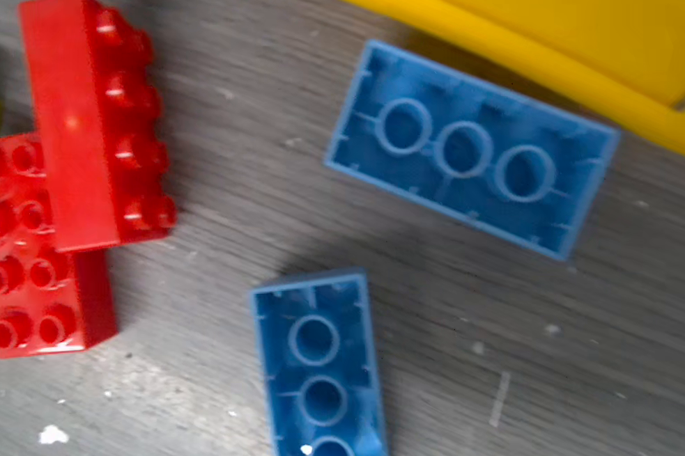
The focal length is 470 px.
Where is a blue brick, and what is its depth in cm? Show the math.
Position in the image: (463, 146)
Endpoints: (345, 103), (594, 197)
Size in pixels = √((594 − 345)² + (197 − 103)²) = 266 px
True size ≈ 6.4 cm
Depth = focal length × true size / size in pixels = 470 × 6.4 / 266 = 11.3 cm
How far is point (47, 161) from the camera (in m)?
0.127
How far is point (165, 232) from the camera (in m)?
0.151
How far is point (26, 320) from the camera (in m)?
0.145
